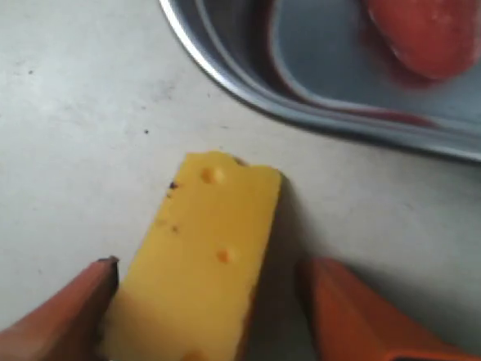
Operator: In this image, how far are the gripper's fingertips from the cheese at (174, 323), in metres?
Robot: 0.028 metres
